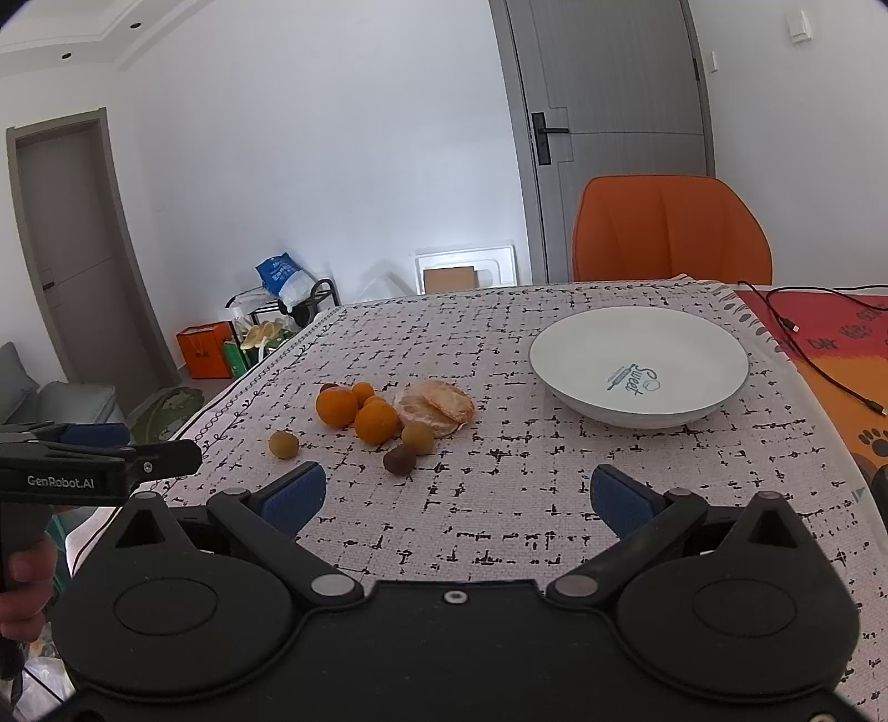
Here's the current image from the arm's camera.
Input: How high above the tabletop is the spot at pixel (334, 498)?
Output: Roughly 0.0 centimeters
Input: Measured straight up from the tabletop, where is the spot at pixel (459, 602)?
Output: Roughly 15.4 centimeters
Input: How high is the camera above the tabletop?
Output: Roughly 21.0 centimeters
